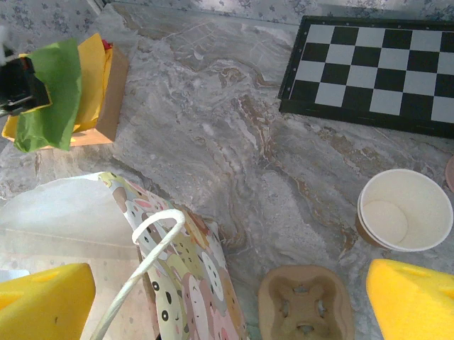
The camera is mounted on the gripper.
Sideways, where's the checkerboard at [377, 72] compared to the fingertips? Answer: 0.232 m right or so.
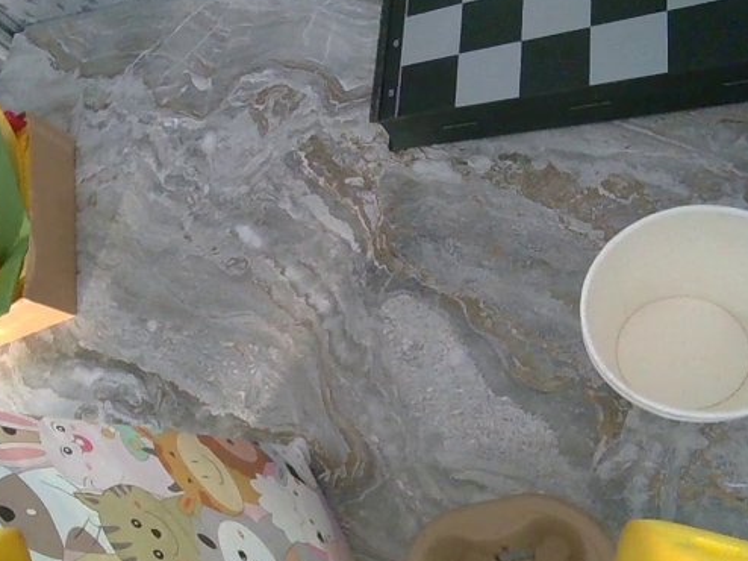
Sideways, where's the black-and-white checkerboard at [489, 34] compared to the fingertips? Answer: 0.112 m right or so.
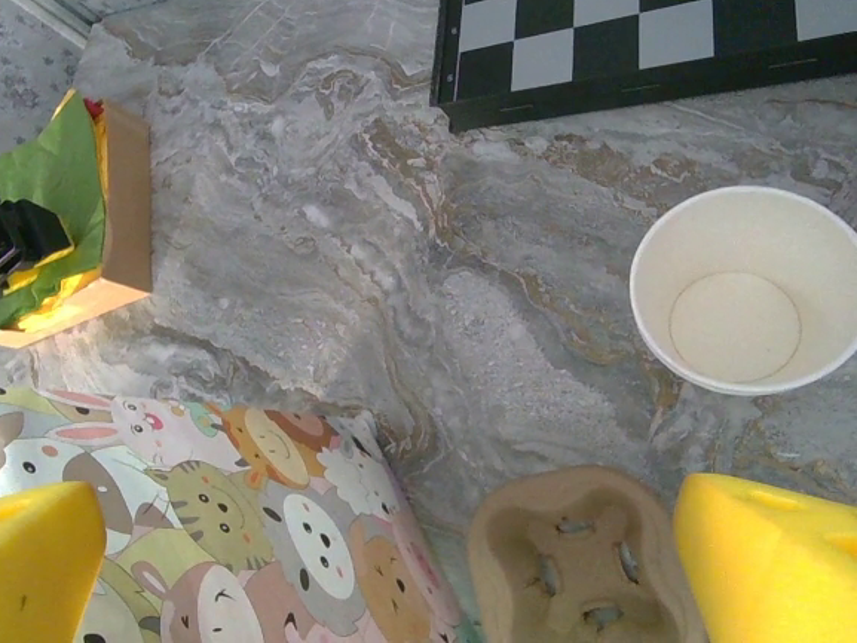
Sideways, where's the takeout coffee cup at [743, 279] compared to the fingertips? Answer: 0.196 m right or so.
